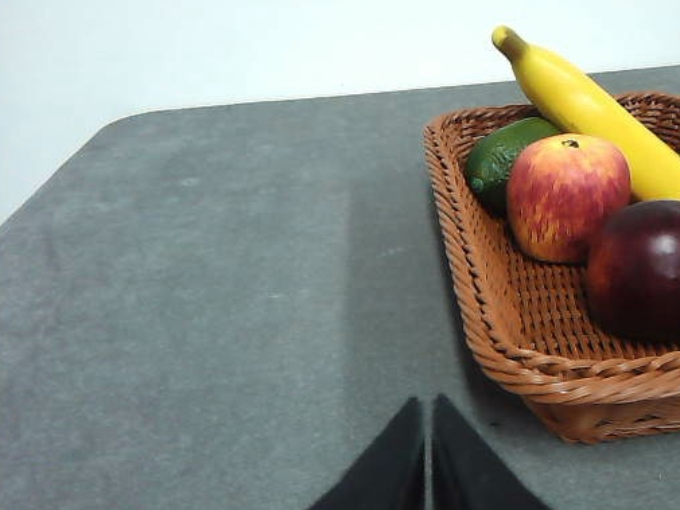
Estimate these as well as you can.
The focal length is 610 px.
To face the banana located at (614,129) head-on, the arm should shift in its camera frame up.
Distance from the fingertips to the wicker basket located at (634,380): 10.9 cm.
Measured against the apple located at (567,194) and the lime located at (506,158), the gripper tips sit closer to the apple.
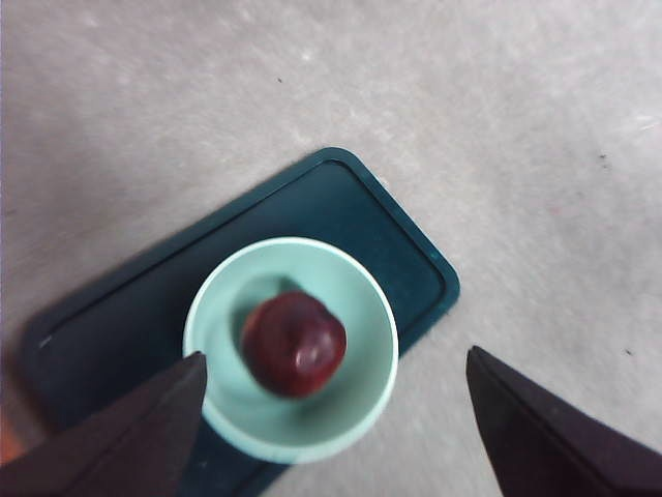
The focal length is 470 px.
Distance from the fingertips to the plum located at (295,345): 14.2 cm.
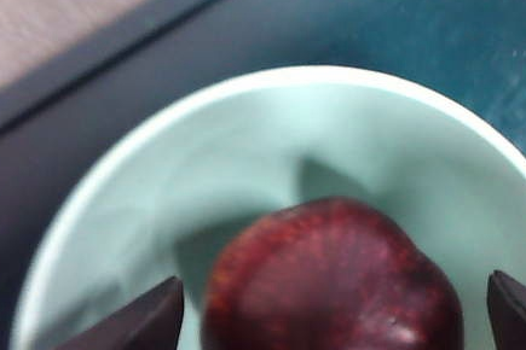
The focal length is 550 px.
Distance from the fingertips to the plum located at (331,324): 2.0 cm.
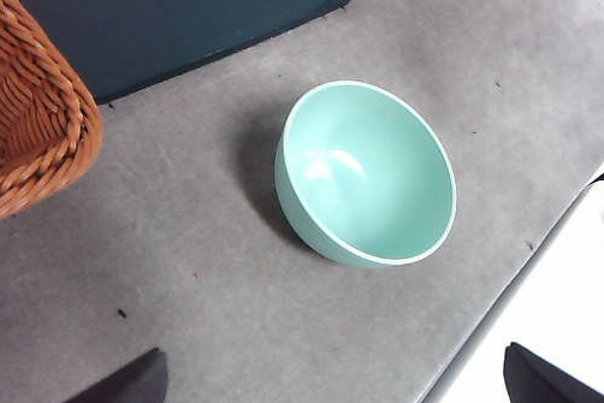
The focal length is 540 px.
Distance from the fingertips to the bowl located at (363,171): 27.3 cm.
